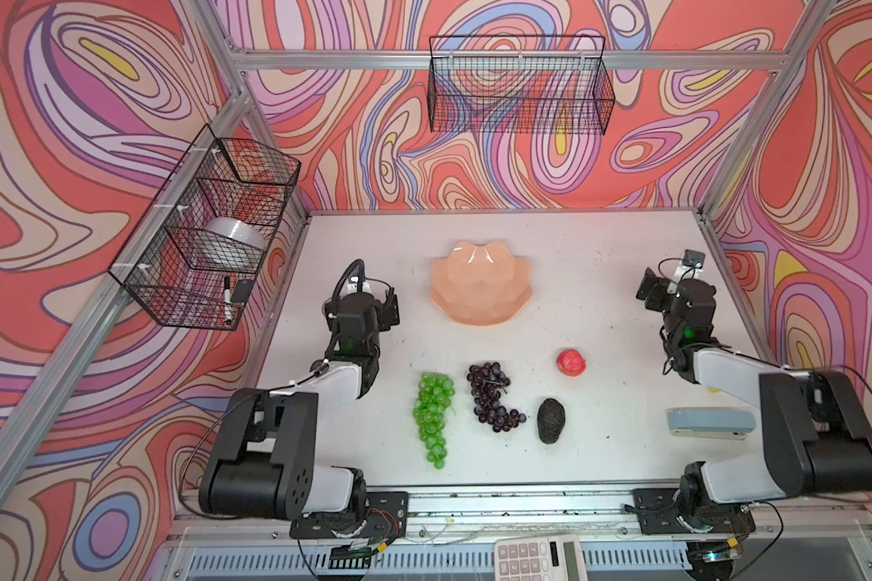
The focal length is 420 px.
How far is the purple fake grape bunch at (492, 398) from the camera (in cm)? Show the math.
True size ≈ 13.8 cm
Opposite edges: (478, 364), (506, 431)
Apparent size = sqrt((506 - 478)^2 + (431 - 364)^2) = 73 px
Depth = focal length * true size / apparent size = 420 * 13.8 / 73 = 79.4 cm
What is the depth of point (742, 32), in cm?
91.8
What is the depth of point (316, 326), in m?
0.987
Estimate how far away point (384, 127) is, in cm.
107.0
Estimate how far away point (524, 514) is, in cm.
76.3
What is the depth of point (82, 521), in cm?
57.7
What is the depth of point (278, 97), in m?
0.993
